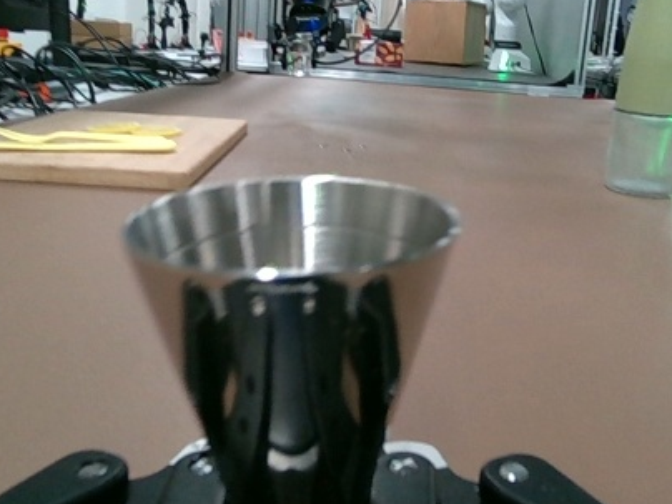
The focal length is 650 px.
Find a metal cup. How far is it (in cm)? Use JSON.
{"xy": [290, 286], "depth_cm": 7.2}
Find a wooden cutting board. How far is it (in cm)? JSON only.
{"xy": [205, 142], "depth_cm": 69.1}
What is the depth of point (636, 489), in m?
0.216
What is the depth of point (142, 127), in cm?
72.2
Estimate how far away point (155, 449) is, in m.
0.220
